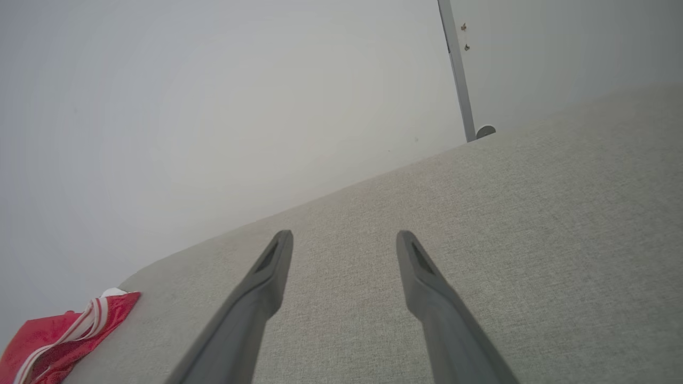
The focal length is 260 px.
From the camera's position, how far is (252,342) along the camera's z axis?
0.238 feet

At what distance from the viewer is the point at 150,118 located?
0.592 meters

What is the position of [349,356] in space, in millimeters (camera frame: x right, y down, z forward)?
(6, 128, 206)

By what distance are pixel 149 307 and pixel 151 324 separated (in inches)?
2.44

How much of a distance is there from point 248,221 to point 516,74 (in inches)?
28.35

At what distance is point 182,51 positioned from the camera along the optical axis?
0.518 metres

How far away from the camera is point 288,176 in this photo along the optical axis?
644mm

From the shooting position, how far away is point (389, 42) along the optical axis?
49.0 cm

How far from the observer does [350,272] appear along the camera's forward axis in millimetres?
272

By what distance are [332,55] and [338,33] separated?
3.8cm

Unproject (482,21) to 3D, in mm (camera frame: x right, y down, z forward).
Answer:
(273, -331, 504)

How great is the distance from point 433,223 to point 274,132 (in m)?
0.433

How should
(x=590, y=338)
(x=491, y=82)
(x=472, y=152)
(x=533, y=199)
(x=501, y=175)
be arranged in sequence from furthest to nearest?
(x=491, y=82)
(x=472, y=152)
(x=501, y=175)
(x=533, y=199)
(x=590, y=338)

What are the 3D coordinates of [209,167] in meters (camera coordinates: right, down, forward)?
(-0.320, -0.059, 0.645)

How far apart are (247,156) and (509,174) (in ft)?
1.739

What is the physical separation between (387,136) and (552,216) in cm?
39.3

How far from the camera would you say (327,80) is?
530mm

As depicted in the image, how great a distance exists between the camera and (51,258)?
86.1 cm

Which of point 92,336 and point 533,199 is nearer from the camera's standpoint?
point 533,199

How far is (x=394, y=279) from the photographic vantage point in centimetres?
24.1

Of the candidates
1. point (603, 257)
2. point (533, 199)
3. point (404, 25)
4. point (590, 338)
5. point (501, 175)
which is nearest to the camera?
point (590, 338)

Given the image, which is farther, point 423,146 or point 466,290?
point 423,146

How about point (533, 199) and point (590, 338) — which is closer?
point (590, 338)
